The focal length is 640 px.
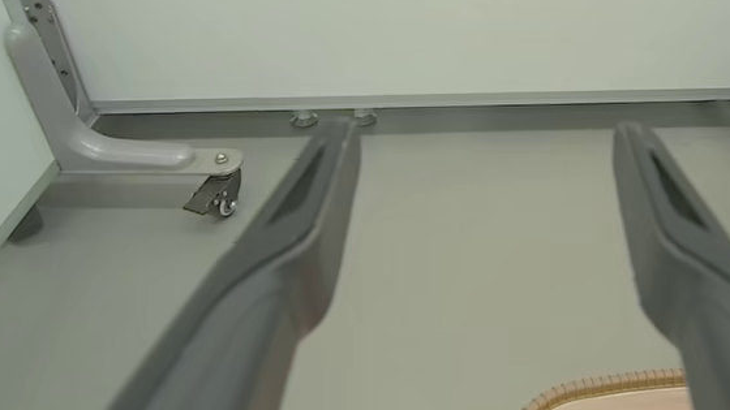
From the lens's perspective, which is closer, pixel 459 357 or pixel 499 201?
pixel 459 357

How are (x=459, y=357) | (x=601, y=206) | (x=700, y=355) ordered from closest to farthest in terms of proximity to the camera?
(x=700, y=355), (x=459, y=357), (x=601, y=206)

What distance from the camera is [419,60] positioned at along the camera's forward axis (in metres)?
0.824

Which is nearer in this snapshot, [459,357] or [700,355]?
[700,355]

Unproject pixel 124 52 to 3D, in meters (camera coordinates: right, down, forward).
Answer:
(-0.305, -0.198, 0.848)

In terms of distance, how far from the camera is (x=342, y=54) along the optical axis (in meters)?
0.825

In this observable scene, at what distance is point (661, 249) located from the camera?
0.080 metres

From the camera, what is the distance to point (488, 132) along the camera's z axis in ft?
3.009

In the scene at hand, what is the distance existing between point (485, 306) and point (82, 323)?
1.395 feet

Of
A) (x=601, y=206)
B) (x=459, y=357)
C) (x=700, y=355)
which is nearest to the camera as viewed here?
(x=700, y=355)

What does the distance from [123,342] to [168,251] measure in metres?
0.125

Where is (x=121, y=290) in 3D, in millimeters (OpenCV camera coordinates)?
(-263, 91, 768)

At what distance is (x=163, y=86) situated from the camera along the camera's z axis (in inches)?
34.65

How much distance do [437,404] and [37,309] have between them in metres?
0.447

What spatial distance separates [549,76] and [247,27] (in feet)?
1.315

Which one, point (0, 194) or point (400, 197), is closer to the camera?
point (0, 194)

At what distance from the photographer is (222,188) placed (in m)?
0.799

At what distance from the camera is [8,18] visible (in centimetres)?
69.6

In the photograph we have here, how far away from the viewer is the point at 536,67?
0.816 m

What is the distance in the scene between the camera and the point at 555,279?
70.7cm

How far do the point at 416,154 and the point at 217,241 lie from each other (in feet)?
0.926

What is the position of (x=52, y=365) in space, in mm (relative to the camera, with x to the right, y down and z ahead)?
(-305, 155, 707)

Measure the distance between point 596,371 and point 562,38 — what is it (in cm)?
41.5
